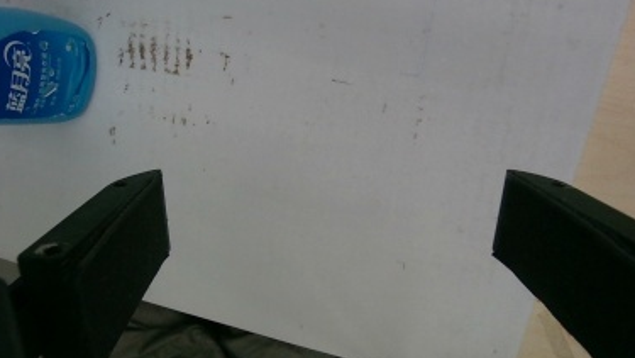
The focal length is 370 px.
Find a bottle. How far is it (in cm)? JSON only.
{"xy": [16, 55], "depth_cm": 25.8}
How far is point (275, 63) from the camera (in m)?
0.299
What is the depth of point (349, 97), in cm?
29.1
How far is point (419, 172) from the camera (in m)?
0.288
